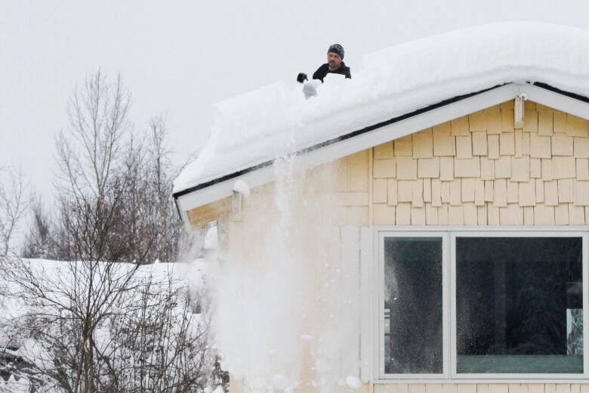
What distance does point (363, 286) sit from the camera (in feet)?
41.3

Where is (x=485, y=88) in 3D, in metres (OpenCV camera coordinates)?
(1.51, -0.85, 12.25)

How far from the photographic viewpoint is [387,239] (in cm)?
1266

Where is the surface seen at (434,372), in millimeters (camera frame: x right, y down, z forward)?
(1113, 1401, 12375)

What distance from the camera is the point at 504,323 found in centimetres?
1234

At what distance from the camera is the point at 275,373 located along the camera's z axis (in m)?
12.4

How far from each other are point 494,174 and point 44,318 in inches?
505

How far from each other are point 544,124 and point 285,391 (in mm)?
3024

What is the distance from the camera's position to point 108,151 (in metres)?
66.8

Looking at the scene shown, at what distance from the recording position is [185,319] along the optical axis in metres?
25.5

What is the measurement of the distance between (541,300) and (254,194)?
8.02 ft

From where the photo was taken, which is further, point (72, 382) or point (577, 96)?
point (72, 382)

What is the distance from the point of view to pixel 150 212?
63250 mm

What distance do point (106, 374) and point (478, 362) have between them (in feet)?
42.6

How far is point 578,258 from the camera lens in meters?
12.5

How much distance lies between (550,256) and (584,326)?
618mm

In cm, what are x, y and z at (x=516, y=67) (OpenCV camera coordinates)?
(174, -101, 1223)

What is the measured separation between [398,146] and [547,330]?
6.26 feet

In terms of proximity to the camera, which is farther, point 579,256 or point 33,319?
point 33,319

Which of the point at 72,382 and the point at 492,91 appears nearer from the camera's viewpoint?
the point at 492,91

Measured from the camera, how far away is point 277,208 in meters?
12.7
